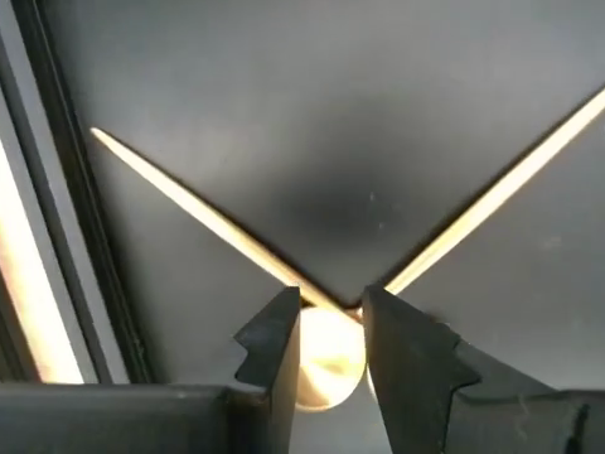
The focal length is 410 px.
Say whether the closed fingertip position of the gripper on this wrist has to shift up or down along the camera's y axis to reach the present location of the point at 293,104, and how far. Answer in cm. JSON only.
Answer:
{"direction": "up", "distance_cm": 7.0}

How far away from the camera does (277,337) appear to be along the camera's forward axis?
7.3cm

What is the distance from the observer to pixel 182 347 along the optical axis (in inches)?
7.43

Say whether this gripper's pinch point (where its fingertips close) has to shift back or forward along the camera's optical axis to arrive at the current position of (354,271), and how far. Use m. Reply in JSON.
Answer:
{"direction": "forward", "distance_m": 0.069}

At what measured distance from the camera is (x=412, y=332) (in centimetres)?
7.7

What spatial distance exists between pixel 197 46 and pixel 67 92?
0.193ft

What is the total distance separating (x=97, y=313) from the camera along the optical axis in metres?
0.176

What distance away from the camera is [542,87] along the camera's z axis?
0.161 metres

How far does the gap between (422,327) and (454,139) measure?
0.109 m

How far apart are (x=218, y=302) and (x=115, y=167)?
0.243ft

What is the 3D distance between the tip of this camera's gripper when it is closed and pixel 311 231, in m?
0.069

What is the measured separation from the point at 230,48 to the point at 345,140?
60mm

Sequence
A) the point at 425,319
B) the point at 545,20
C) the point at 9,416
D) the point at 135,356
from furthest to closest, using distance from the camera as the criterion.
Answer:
the point at 135,356
the point at 545,20
the point at 425,319
the point at 9,416

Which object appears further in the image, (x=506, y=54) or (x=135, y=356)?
(x=135, y=356)

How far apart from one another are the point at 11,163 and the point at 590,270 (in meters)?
0.250

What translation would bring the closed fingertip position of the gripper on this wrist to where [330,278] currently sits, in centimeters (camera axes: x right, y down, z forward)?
(0.5, 0.2, 7.0)

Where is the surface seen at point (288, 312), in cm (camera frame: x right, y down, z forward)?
(-0.3, 1.8, 8.6)

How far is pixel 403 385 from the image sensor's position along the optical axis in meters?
0.076

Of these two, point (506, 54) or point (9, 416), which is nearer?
point (9, 416)

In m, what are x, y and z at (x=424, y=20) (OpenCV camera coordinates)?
(0.047, -0.079, 0.158)

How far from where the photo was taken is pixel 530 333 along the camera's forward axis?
0.181 meters

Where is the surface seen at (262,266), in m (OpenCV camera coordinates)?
(-0.018, 0.018, 0.180)

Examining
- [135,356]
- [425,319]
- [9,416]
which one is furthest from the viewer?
[135,356]

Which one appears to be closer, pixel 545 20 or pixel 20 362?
pixel 545 20

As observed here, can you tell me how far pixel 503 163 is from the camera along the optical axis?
0.548 ft

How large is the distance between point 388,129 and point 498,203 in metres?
0.055

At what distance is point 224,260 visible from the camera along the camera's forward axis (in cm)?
18.0
